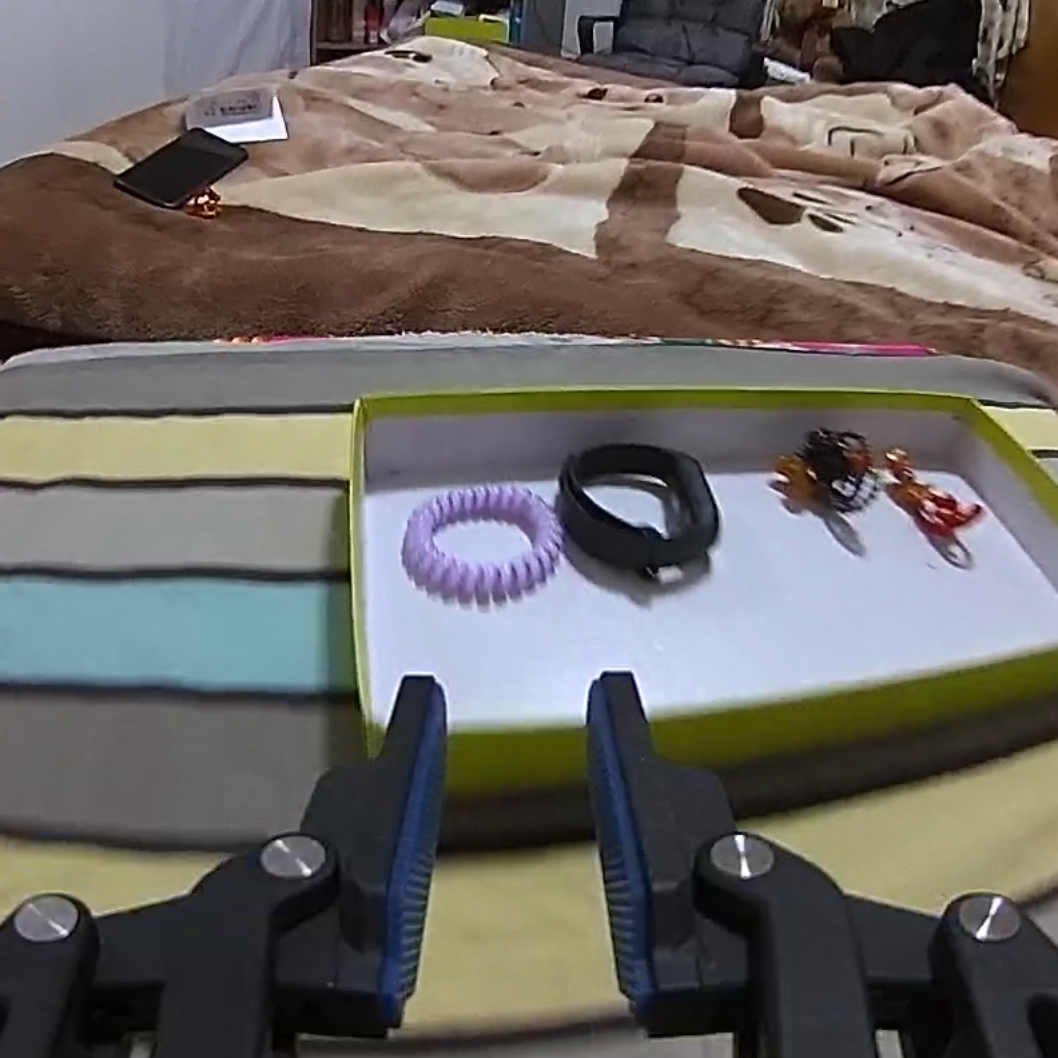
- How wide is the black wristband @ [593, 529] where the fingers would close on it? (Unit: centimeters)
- 5.5 centimeters
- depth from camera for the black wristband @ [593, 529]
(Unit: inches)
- 10.9 inches
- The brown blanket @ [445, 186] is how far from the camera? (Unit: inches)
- 31.3 inches
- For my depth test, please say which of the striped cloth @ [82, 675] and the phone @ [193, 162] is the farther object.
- the phone
